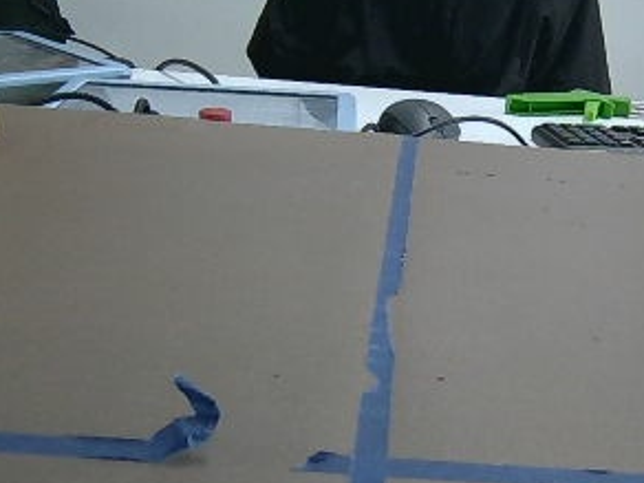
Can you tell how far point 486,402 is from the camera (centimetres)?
~32.7 cm
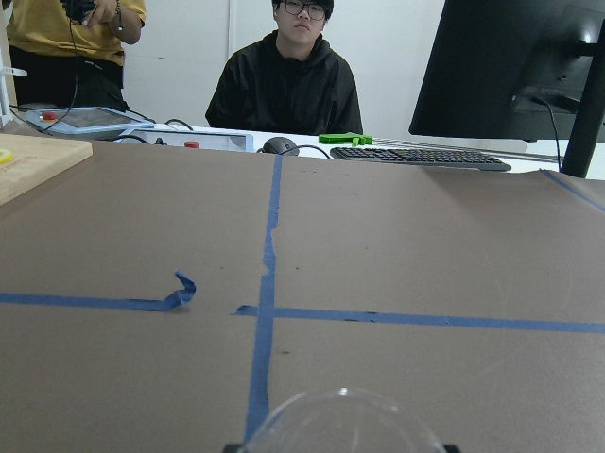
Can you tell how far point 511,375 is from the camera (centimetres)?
~23.6 cm
